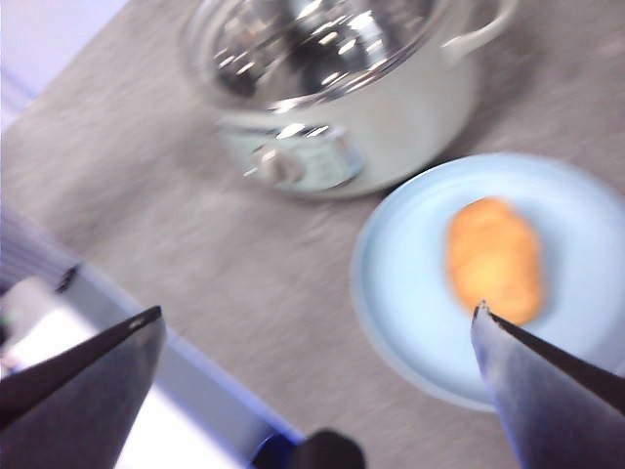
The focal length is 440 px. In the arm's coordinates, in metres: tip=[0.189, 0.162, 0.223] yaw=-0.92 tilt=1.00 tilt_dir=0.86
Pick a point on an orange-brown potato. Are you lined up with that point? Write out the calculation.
Orange-brown potato: at (493, 246)
Going straight down, the gripper lands at: (411, 440)
Offset right in the picture: about 0.073 m
Offset up in the picture: about 0.101 m
Picture right, in the arm's axes = (cos(yaw), sin(yaw)) = (cos(-0.92), sin(-0.92)) = (0.606, -0.796)
Picture up, in the arm's axes = (-sin(yaw), cos(yaw)) = (0.796, 0.606)
Move = offset right * picture right + offset up * picture up = 0.073 * (0.606, -0.796) + 0.101 * (0.796, 0.606) = (0.125, 0.003) m
Goal = tip + move = (0.189, 0.162) + (0.125, 0.003) = (0.314, 0.165) m
Distance to move = sqrt(0.125^2 + 0.003^2) = 0.125 m
Lined up (within 0.02 m)? 0.125 >= 0.02, so no
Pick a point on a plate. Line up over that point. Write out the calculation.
Plate: at (411, 315)
Going straight down, the gripper lands at: (411, 440)
Offset right in the picture: about 0.011 m
Offset up in the picture: about 0.086 m
Picture right, in the arm's axes = (cos(yaw), sin(yaw)) = (cos(-0.92), sin(-0.92)) = (0.606, -0.796)
Picture up, in the arm's axes = (-sin(yaw), cos(yaw)) = (0.796, 0.606)
Move = offset right * picture right + offset up * picture up = 0.011 * (0.606, -0.796) + 0.086 * (0.796, 0.606) = (0.075, 0.043) m
Goal = tip + move = (0.189, 0.162) + (0.075, 0.043) = (0.264, 0.205) m
Distance to move = sqrt(0.075^2 + 0.043^2) = 0.086 m
Already lined up (within 0.02 m)? 0.086 >= 0.02, so no
